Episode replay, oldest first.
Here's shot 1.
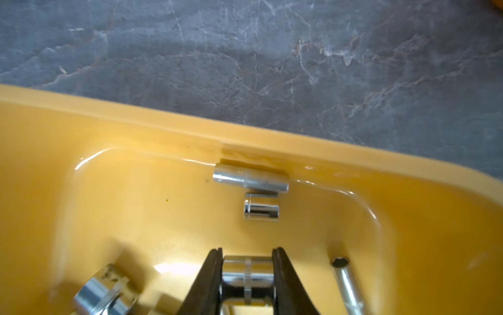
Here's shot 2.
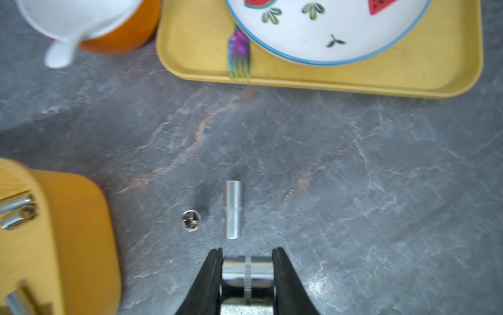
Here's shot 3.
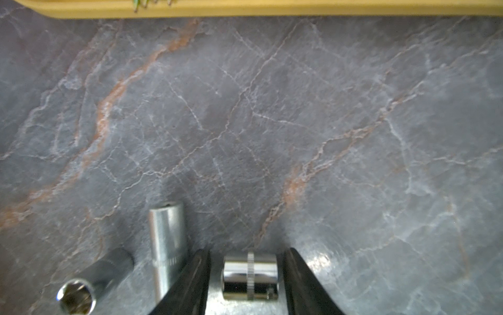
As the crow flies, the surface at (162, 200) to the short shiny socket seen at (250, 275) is 6 cm.
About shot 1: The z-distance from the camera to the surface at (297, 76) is 12 cm.
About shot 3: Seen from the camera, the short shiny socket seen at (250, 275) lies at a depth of 8 cm.
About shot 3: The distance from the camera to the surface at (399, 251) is 10 cm.
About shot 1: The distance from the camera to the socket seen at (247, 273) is 8 cm.
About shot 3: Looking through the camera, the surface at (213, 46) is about 10 cm away.
